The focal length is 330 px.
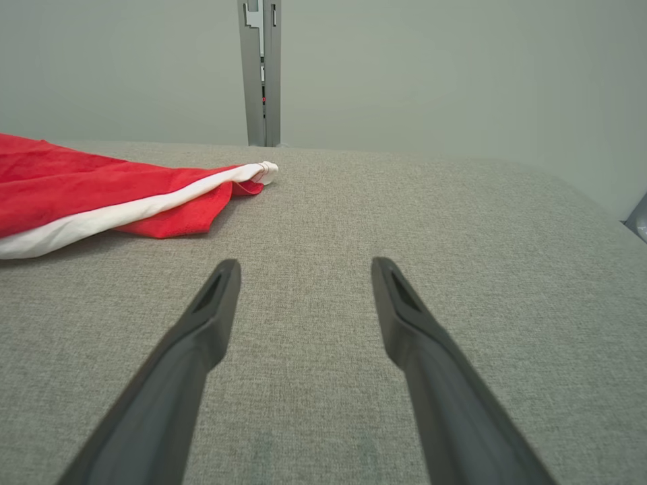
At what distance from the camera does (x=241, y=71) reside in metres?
0.582

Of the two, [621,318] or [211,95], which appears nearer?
[621,318]

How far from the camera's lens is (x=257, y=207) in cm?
28.1

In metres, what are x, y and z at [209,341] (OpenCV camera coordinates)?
(-0.028, 0.024, 0.080)

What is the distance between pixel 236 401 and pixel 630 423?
0.204 metres

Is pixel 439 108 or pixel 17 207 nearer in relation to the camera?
pixel 17 207

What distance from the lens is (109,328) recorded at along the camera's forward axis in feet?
0.579

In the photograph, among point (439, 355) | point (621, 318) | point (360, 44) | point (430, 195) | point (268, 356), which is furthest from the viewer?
point (360, 44)

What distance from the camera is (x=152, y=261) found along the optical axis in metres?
0.218

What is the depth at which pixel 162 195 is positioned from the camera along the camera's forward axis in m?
0.237

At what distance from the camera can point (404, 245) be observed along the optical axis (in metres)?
0.263

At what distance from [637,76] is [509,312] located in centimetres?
74.2

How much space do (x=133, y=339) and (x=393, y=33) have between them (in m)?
0.612

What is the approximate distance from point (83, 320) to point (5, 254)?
0.083 metres

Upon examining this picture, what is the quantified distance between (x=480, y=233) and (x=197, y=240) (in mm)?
231

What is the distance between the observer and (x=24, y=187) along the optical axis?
20.6 cm

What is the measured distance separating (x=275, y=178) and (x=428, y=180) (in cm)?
16.1

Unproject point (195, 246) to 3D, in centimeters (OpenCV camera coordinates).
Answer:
(-9.3, 0.3, 23.4)

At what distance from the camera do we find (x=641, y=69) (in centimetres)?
64.6

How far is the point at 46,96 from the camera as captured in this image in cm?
56.2

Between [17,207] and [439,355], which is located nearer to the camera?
[439,355]

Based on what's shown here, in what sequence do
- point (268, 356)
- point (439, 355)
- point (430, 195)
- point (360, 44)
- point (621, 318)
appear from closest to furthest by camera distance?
point (439, 355), point (268, 356), point (621, 318), point (430, 195), point (360, 44)

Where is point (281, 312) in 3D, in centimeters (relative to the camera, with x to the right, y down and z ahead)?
(-2.5, 4.2, 20.0)
